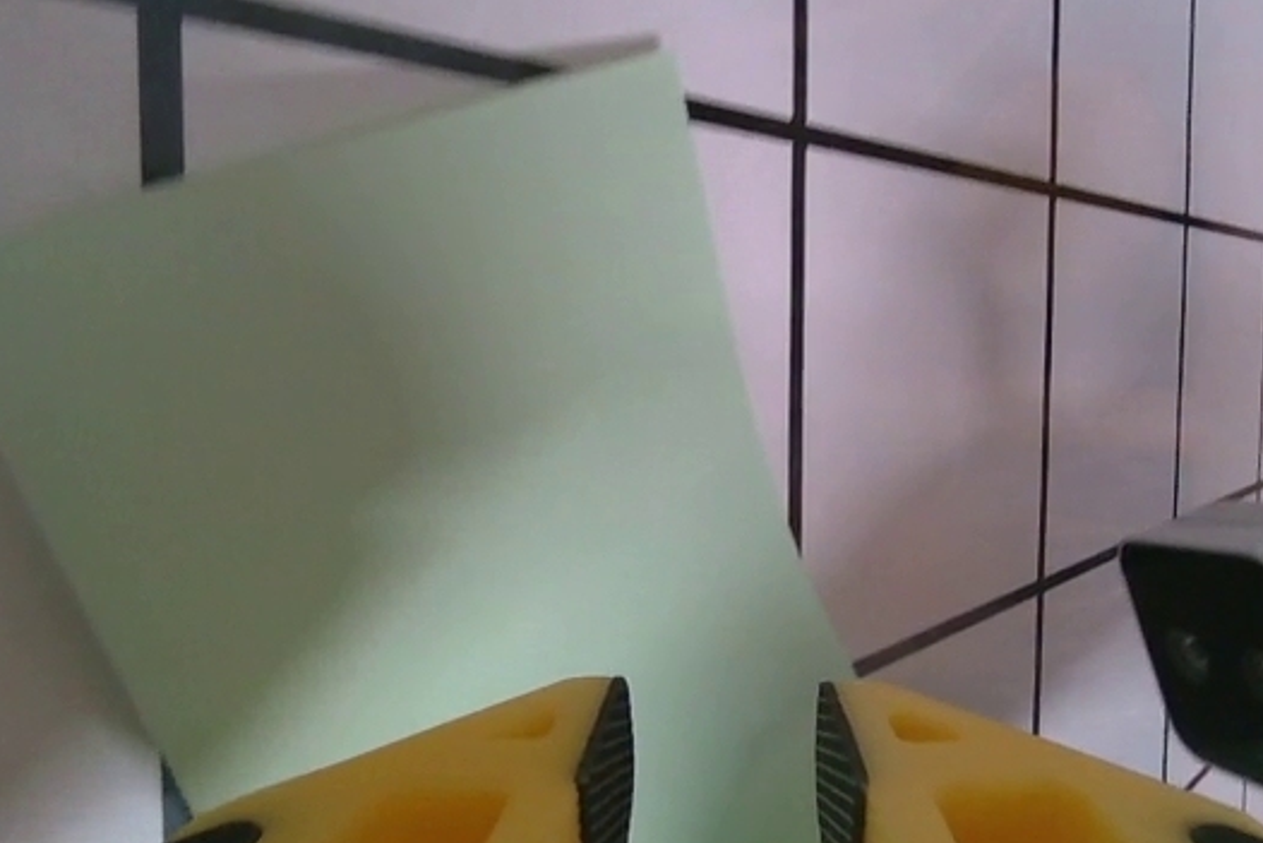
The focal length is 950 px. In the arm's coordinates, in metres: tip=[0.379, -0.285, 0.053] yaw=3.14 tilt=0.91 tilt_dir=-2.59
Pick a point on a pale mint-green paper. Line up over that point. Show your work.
Pale mint-green paper: pixel (370, 423)
Going straight down, the gripper lands at: (480, 633)
Error right in the image ≈ -0.015 m
Error up in the image ≈ 0.028 m
Image right, in the arm's axes = (cos(yaw), sin(yaw)) = (cos(3.14), sin(3.14)) = (-1.000, 0.002)
Image up, in the arm's axes = (-sin(yaw), cos(yaw)) = (-0.002, -1.000)
Move = error right · image right + error up · image up = -0.015 · (-1.000, 0.002) + 0.028 · (-0.002, -1.000) = (0.015, -0.028) m
Goal = tip + move = (0.379, -0.285) + (0.015, -0.028) = (0.394, -0.313) m
Length of the move = √(0.015² + (-0.028)²) = 0.032 m
Lined up before moving (within 0.02 m)? 0.032 ≥ 0.02, so no
